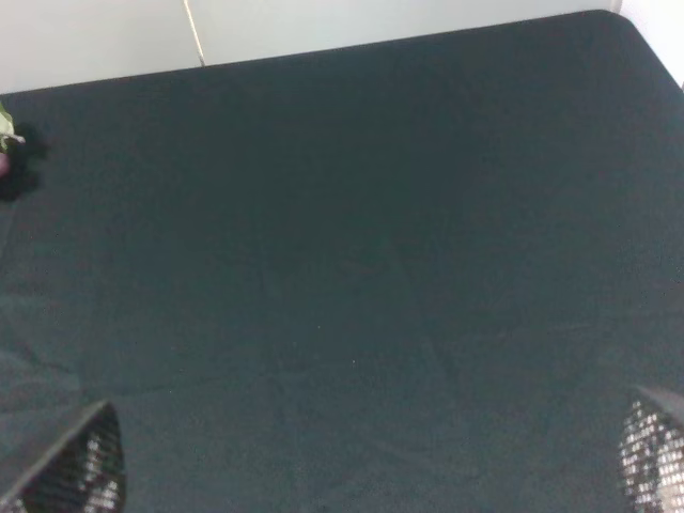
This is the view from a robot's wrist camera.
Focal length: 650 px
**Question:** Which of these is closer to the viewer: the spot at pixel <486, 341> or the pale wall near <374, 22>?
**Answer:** The spot at pixel <486, 341>

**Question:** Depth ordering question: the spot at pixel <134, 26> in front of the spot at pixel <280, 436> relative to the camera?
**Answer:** No

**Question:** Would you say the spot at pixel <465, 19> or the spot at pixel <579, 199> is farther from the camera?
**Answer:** The spot at pixel <465, 19>

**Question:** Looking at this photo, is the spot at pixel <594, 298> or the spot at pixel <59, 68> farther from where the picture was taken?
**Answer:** The spot at pixel <59, 68>

